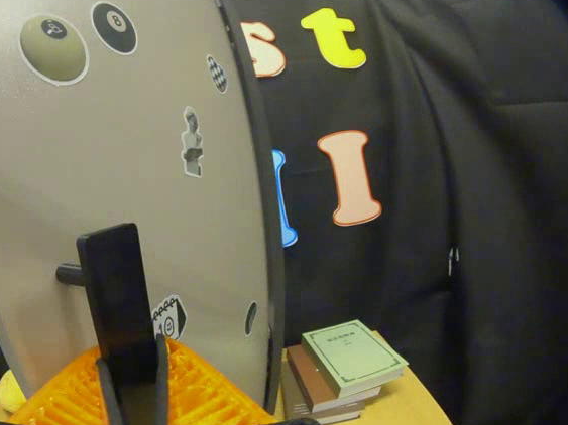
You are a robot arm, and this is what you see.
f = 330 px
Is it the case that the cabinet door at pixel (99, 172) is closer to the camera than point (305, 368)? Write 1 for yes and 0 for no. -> 1
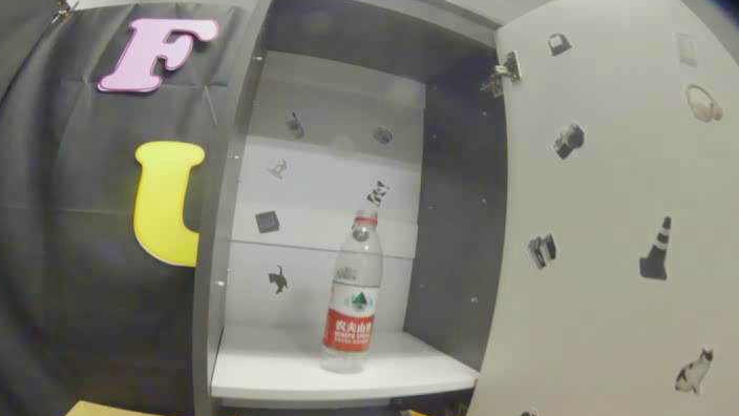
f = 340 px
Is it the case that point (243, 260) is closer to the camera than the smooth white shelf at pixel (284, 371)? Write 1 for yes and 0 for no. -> 0
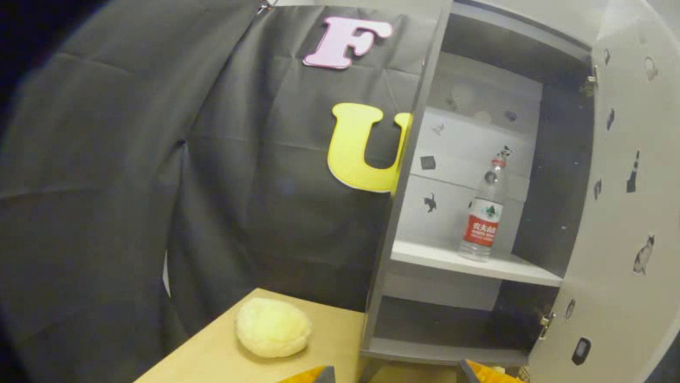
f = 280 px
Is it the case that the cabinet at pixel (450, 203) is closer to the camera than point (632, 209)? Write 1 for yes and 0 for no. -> 0
